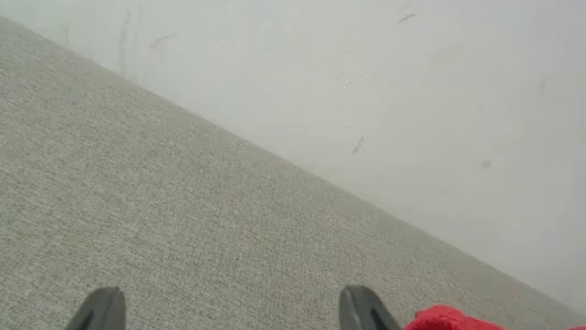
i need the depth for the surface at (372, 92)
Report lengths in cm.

Roughly 55.7 cm.

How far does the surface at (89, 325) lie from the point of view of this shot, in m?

It's about 0.089 m away.

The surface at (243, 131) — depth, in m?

That's 0.586 m.

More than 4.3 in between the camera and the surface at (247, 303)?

yep

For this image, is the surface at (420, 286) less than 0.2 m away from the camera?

nope

